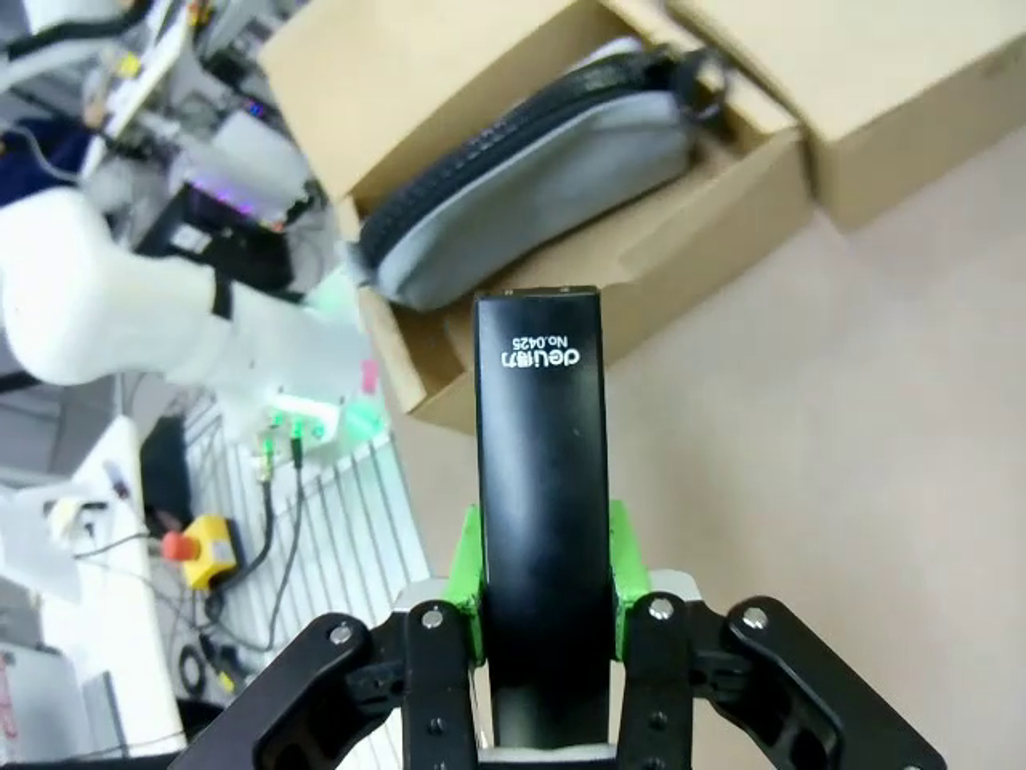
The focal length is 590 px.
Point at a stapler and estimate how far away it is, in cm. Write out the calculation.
Location: (541, 482)
Opposite edges: (483, 520), (608, 515)
Apparent size = sqrt((608 - 483)**2 + (520 - 515)**2) = 125 px
Physical size ~ 2.6 cm
Distance from the camera = focal length * physical size / apparent size = 590 * 2.6 / 125 = 12.3 cm
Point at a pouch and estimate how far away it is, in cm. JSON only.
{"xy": [528, 177], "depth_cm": 29.0}
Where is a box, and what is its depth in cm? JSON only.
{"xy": [675, 255], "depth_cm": 27.1}
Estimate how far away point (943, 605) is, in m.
0.22
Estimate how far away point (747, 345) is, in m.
0.30
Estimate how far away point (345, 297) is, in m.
0.67
